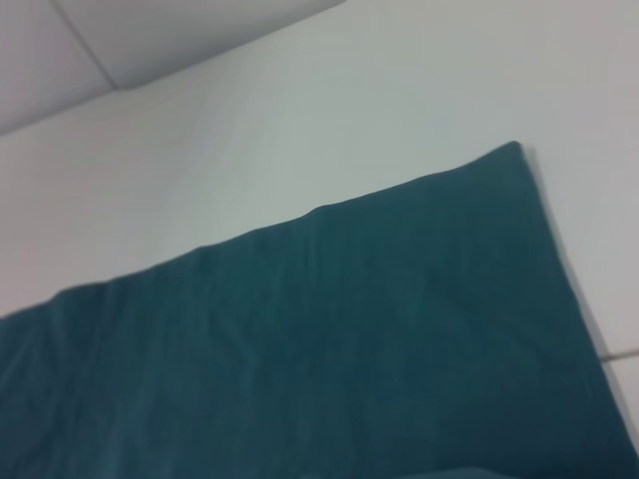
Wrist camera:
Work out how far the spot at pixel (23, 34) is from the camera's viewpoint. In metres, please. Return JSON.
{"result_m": 0.835}
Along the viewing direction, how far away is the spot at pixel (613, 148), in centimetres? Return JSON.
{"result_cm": 40.9}
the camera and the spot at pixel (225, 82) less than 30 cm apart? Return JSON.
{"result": false}
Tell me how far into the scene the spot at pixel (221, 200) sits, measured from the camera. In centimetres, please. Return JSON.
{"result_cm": 56.8}
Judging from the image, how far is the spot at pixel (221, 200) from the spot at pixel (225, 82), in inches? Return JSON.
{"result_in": 10.5}
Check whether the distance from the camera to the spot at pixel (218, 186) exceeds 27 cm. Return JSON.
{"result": true}
